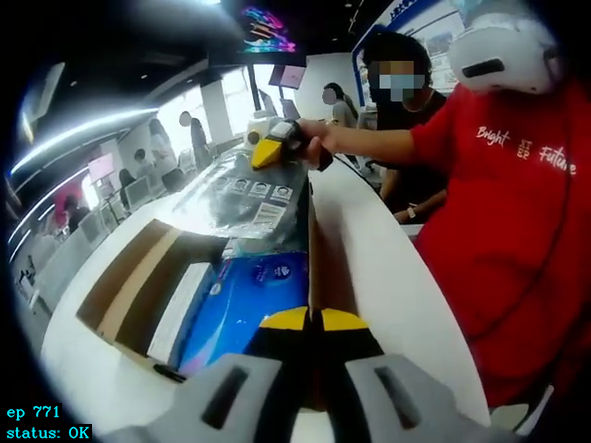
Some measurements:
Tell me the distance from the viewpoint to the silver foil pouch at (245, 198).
0.163 m
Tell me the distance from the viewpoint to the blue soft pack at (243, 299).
0.136 m
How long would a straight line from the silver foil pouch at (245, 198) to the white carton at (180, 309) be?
0.116 m
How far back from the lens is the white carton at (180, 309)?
0.129 m
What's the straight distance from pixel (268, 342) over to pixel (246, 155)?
0.213 m
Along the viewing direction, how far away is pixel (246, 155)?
0.224 m
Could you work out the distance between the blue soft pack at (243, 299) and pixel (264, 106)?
0.958 m
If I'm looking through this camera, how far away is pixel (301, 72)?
1.474 m
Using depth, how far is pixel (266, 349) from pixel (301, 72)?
2.086 m
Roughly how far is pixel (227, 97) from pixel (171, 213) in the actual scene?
4.859 m
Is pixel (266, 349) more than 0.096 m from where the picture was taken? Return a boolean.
false
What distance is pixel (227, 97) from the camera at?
3.551 m
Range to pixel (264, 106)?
0.823 m
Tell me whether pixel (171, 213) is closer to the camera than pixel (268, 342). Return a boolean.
false
